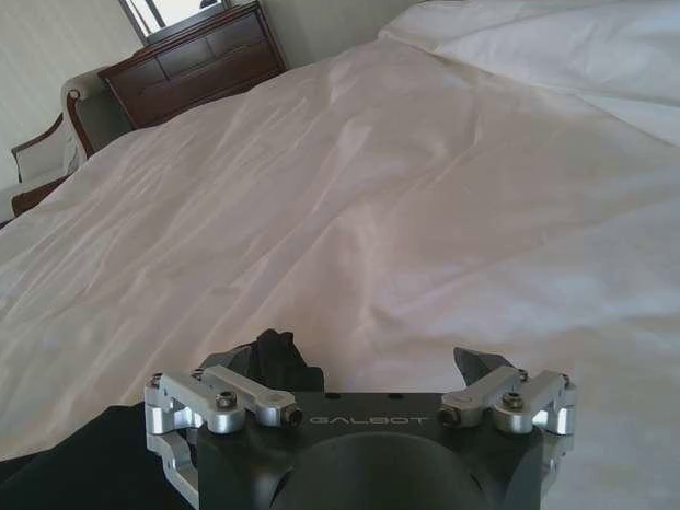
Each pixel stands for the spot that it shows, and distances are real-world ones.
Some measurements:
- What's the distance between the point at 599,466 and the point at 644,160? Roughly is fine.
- 29 centimetres
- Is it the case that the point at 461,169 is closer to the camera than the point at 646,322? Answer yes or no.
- No
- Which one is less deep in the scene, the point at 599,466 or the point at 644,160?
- The point at 599,466
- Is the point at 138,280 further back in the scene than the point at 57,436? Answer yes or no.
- Yes
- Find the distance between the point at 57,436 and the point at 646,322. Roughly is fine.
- 46 centimetres
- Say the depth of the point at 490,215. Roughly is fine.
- 38 centimetres
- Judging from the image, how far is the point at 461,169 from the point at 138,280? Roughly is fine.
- 40 centimetres
